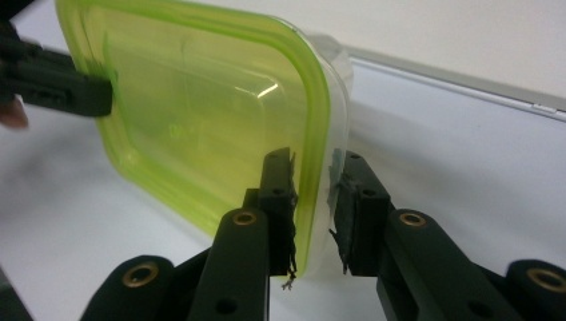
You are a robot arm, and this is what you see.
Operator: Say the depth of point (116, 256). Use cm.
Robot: The camera sees point (116, 256) at a depth of 18.6 centimetres.
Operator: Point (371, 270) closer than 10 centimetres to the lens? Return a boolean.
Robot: true
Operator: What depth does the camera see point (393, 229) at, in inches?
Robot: The distance from the camera to point (393, 229) is 2.7 inches.
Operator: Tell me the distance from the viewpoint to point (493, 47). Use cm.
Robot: The camera is separated from point (493, 47) by 16.8 centimetres.
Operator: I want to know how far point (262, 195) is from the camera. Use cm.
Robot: In camera coordinates, point (262, 195) has a depth of 7.6 centimetres.
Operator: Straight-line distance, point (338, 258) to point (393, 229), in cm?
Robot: Straight-line distance, point (338, 258) to point (393, 229): 8.9 centimetres.
